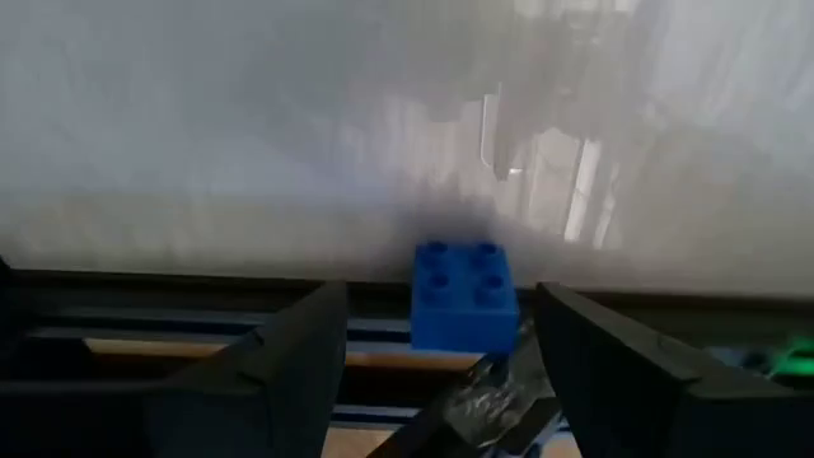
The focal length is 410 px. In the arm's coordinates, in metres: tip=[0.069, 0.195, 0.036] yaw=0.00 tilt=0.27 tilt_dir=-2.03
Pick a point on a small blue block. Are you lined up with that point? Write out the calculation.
Small blue block: pixel (464, 316)
Spot straight below the gripper: (453, 219)
Error right in the picture ≈ 0.006 m
Error up in the picture ≈ -0.016 m
Picture right, in the arm's axes = (cos(yaw), sin(yaw)) = (cos(0.00), sin(0.00)) = (1.000, 0.000)
Picture up, in the arm's axes = (-sin(yaw), cos(yaw)) = (0.000, 1.000)
Move = error right × picture right + error up × picture up = 0.006 × (1.000, 0.000) + (-0.016) × (0.000, 1.000) = (0.006, -0.016) m
Goal = tip + move = (0.069, 0.195) + (0.006, -0.016) = (0.075, 0.179) m
Length of the move = √(0.006² + (-0.016)²) = 0.017 m
Lined up (within 0.02 m)? 0.017 < 0.02, so yes
